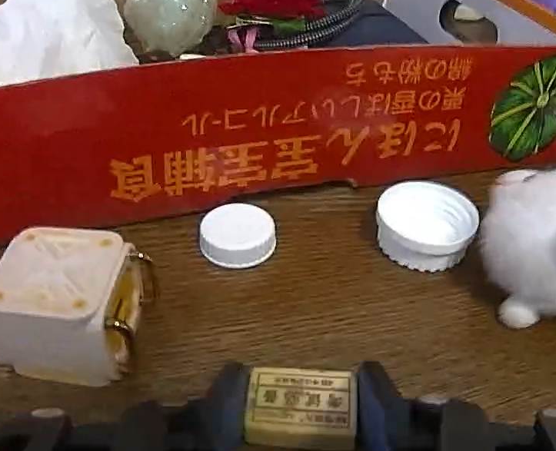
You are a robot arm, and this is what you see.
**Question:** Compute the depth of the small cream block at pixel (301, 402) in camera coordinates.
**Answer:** The depth is 153 mm.

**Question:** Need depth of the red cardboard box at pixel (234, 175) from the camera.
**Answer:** It's 231 mm away.

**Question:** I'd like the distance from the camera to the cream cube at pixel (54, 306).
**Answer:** The camera is 155 mm from the cream cube at pixel (54, 306).

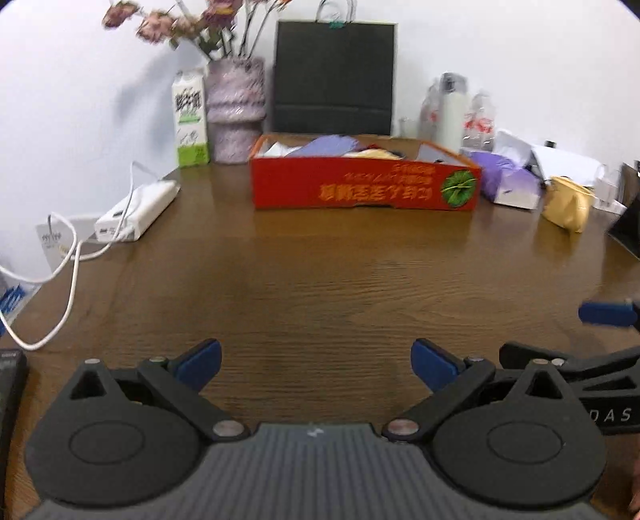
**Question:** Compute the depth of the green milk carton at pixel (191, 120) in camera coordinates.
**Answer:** The depth is 565 mm.

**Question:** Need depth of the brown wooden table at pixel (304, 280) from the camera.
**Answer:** It's 253 mm away.

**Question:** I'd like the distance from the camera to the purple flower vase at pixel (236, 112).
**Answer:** The camera is 540 mm from the purple flower vase at pixel (236, 112).

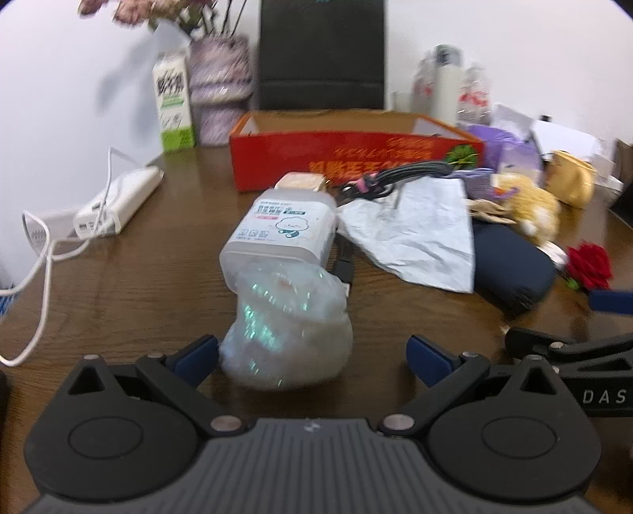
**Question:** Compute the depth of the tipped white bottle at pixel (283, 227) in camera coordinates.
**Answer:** The depth is 175 mm.

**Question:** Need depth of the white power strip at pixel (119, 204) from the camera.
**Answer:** It's 277 mm away.

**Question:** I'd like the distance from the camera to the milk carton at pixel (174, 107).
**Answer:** The camera is 513 mm from the milk carton at pixel (174, 107).

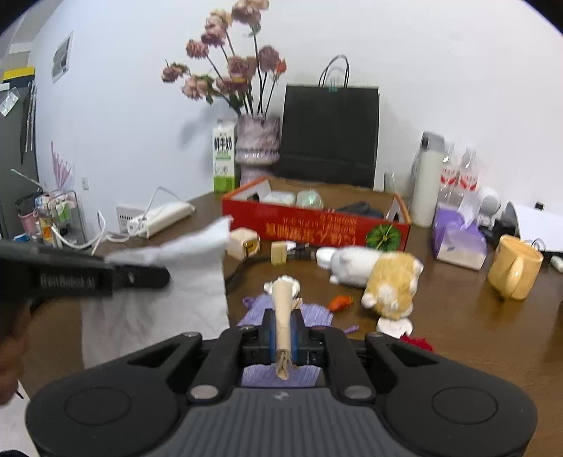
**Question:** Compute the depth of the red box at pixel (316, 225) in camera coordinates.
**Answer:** The depth is 420 mm.

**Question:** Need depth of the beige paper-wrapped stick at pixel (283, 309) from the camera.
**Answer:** It's 130 mm away.

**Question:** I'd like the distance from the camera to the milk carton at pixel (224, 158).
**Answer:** The camera is 747 mm from the milk carton at pixel (224, 158).

